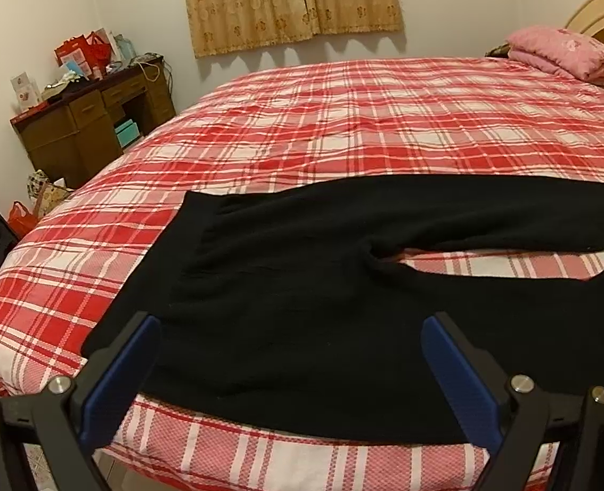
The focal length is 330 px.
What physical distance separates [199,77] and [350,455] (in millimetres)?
2602

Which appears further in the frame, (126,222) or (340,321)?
(126,222)

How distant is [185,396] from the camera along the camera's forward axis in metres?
0.221

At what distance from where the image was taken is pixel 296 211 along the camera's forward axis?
0.366 m

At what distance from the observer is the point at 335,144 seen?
533 millimetres

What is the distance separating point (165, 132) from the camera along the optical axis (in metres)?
0.706

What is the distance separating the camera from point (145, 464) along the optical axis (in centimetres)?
19.7

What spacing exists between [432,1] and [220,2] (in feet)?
4.877

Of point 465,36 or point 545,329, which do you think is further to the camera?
point 465,36

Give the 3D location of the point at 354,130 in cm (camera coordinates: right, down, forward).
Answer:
(9.8, -21.1, 57.3)

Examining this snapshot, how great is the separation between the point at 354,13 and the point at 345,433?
231.3 cm

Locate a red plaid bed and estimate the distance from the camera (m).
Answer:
(380, 115), 0.628 m

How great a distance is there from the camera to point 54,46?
1.493m

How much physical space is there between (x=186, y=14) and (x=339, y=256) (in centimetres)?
249.8

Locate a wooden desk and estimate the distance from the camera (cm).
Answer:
(91, 121), 147.3 cm

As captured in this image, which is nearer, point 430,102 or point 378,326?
point 378,326

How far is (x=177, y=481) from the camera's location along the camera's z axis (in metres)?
0.194

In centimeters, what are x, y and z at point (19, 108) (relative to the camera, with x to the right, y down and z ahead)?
(-171.4, -79.8, 129.3)

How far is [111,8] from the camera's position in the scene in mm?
1813
